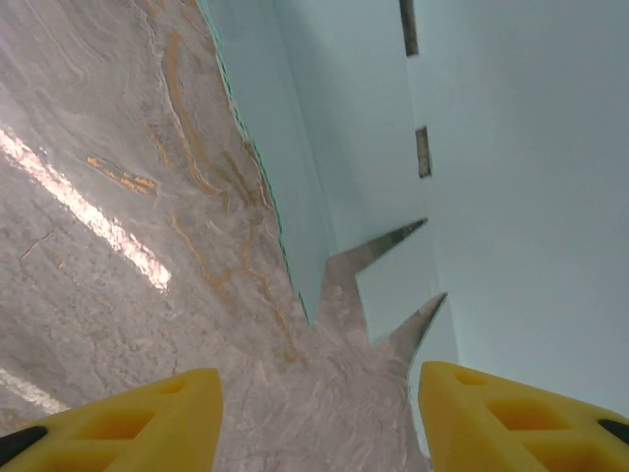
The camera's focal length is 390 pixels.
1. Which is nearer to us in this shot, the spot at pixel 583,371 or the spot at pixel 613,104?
the spot at pixel 613,104
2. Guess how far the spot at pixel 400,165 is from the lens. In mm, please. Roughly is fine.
150 millimetres
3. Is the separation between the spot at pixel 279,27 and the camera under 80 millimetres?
no
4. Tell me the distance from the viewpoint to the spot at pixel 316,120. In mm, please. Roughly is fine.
138 millimetres
